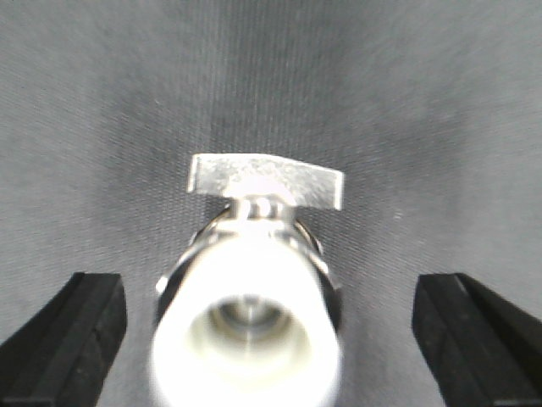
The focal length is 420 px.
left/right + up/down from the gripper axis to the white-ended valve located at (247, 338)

0.3in left; 0.9in down

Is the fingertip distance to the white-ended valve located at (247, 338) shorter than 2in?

Yes

